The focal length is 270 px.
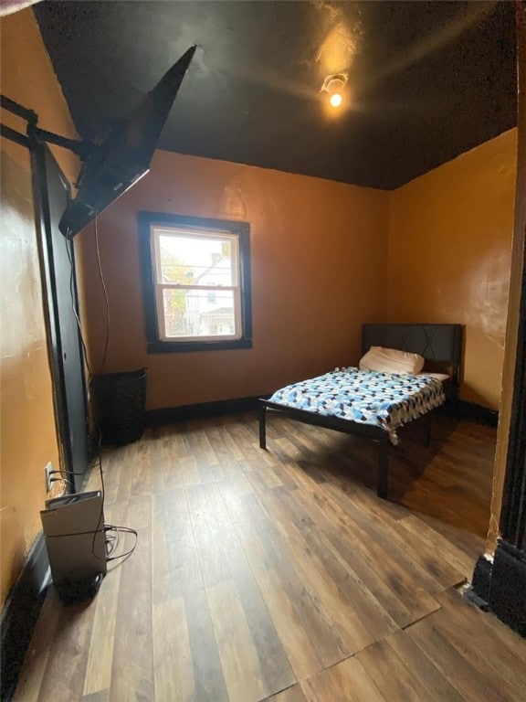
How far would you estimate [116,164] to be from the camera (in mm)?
1271

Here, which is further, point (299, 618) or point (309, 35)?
point (309, 35)

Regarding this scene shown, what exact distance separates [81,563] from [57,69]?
288cm

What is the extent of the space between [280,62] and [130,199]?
1750 millimetres

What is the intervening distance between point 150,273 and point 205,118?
1.45 m

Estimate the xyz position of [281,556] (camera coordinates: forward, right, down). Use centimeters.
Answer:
(129, 9, 98)

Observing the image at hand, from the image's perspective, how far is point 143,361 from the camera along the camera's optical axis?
2877mm

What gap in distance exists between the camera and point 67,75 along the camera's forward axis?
1.83 metres

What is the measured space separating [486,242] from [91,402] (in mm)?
4072

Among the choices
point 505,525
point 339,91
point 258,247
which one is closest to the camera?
point 505,525

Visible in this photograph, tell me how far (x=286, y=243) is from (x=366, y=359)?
176cm

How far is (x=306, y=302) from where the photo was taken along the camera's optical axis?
11.5 ft

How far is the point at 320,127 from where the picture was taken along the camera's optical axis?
242cm

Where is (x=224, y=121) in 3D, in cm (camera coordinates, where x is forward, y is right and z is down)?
(233, -33, -197)

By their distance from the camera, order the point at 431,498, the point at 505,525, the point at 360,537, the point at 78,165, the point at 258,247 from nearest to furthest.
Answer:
the point at 505,525 < the point at 360,537 < the point at 431,498 < the point at 78,165 < the point at 258,247

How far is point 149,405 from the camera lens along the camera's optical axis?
292 centimetres

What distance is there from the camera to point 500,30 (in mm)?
1595

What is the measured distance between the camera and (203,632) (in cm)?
99

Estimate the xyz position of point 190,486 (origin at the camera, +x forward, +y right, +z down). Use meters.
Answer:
(1.85, -0.49, 0.92)

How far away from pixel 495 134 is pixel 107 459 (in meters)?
4.55

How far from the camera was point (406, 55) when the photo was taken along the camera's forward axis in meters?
1.73

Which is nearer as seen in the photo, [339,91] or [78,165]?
[339,91]

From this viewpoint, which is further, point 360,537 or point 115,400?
point 115,400
